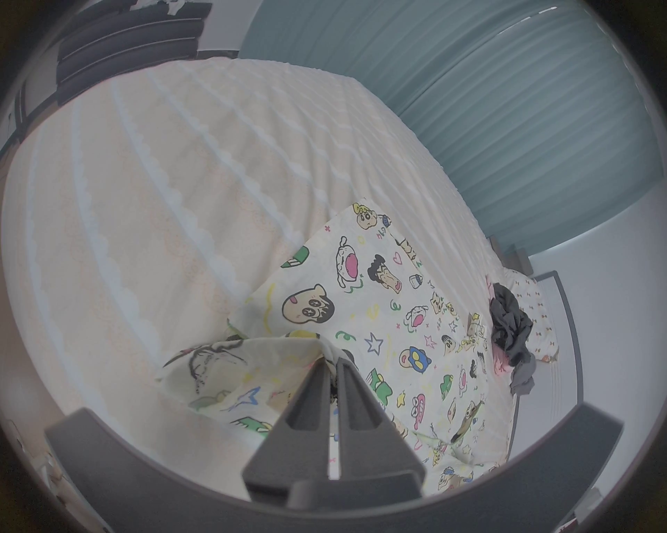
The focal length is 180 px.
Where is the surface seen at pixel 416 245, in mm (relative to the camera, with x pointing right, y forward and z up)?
(161, 326, 40)

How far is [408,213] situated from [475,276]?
0.409 m

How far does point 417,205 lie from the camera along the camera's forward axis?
0.402 meters

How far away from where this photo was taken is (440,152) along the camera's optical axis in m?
1.064

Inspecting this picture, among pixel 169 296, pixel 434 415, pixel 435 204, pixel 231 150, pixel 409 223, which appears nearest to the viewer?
pixel 169 296

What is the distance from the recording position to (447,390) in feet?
0.795

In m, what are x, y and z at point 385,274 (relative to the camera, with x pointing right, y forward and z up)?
(0.072, 0.240, -0.011)

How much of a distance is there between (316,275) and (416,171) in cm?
55.2

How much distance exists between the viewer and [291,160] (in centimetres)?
22.1

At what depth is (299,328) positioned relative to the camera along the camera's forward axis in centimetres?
14.3

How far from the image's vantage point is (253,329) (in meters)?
0.123

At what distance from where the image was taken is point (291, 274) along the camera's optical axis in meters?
0.161

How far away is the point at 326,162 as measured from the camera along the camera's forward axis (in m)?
0.260

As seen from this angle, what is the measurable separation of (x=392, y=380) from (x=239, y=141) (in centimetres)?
34.8

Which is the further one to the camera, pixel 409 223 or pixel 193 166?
pixel 409 223

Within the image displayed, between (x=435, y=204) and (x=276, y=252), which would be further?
(x=435, y=204)

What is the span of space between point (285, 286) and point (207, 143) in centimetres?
19.5

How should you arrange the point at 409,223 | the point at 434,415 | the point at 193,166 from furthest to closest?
the point at 409,223
the point at 434,415
the point at 193,166

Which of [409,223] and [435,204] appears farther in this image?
[435,204]

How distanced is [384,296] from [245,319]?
16.4cm

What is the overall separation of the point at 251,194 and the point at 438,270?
14.56 inches

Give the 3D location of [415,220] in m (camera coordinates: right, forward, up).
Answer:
(0.182, 0.369, 0.103)

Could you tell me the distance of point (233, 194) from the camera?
160 millimetres
